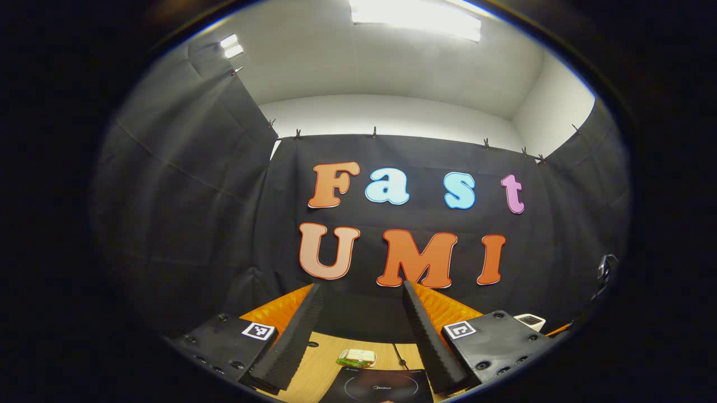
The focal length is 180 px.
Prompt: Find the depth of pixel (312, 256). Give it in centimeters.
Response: It's 79.8 centimeters away.

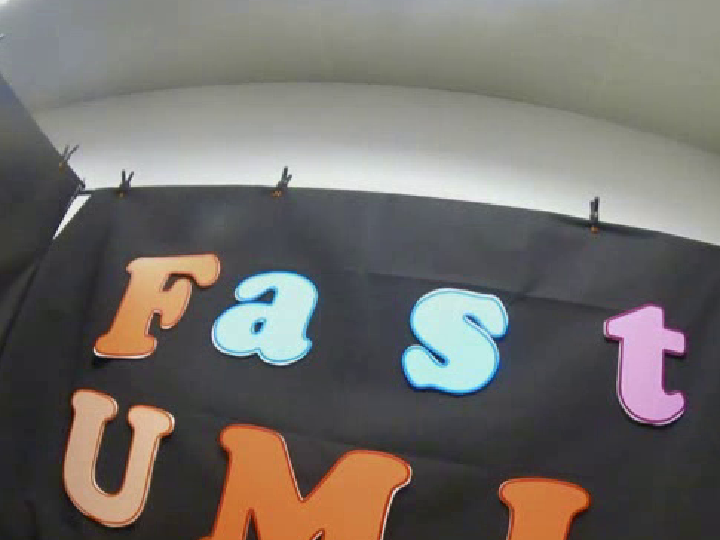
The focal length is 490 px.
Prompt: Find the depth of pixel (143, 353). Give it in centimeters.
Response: It's 86.1 centimeters away.

